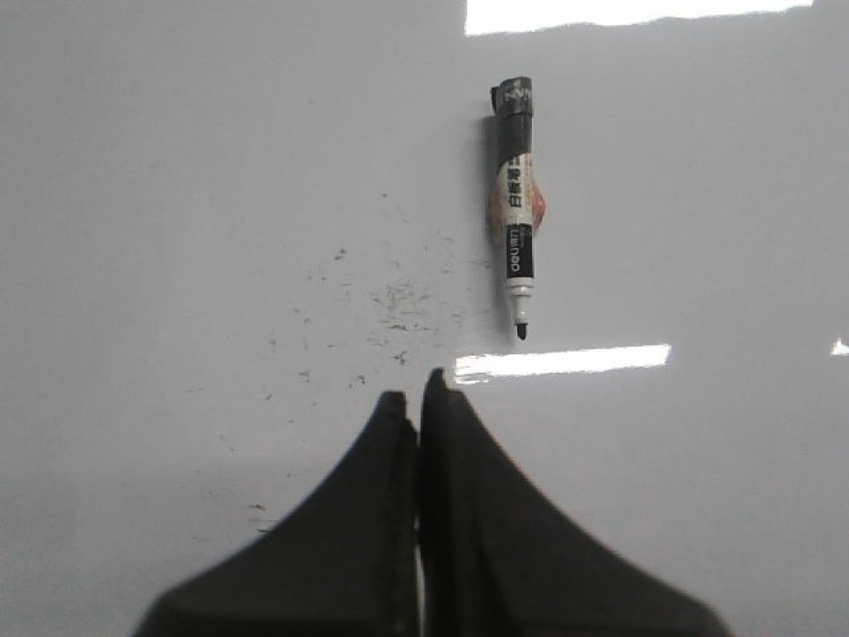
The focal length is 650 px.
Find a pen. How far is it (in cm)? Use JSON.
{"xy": [518, 206], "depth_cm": 33.2}
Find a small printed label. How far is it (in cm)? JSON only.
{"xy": [520, 244], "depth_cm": 32.9}
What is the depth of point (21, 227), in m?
0.348
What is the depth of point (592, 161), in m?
0.364
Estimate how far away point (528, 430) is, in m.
0.338
